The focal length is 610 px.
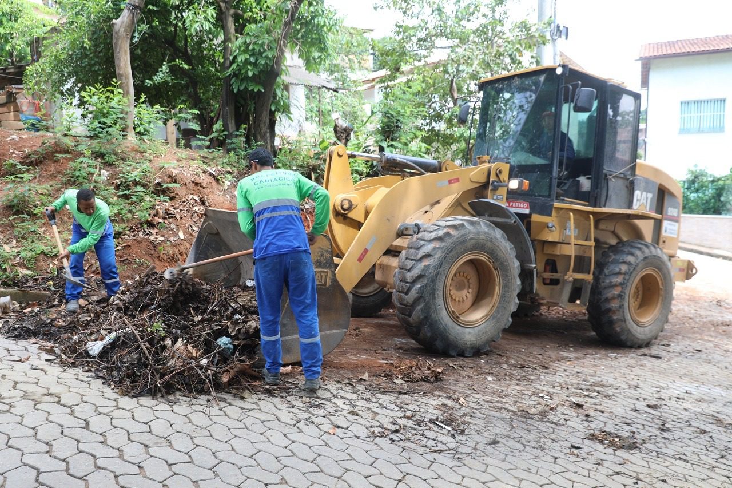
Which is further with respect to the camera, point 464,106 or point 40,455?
point 464,106

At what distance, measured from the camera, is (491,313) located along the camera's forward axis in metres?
5.86

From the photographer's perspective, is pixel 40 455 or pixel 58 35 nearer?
pixel 40 455

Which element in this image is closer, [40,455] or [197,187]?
[40,455]

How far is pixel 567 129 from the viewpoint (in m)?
6.95

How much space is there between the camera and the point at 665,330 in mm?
8797

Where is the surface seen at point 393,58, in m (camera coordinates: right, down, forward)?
(0.67, -4.60, 15.09)

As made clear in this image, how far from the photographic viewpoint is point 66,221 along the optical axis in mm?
8383

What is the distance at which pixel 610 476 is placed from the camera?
12.0 feet

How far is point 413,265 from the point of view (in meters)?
5.33

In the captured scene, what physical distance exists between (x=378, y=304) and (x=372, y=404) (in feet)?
10.2

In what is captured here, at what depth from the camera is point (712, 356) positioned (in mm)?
7277

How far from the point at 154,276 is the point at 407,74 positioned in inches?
459

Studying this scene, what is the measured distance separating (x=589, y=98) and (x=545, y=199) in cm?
116

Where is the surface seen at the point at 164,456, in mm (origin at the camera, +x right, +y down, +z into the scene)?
(-1103, 1168, 3344)

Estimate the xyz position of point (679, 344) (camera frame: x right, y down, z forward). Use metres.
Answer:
(4.04, 1.30, 7.84)

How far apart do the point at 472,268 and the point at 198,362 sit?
9.12 feet

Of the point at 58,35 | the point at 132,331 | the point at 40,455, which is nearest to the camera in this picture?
the point at 40,455

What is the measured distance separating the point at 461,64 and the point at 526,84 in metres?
7.66

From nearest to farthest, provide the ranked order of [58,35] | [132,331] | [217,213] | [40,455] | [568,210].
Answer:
1. [40,455]
2. [132,331]
3. [217,213]
4. [568,210]
5. [58,35]

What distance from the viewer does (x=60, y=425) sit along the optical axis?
3.57 m

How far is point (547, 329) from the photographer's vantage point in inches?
324

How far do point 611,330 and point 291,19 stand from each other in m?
7.21
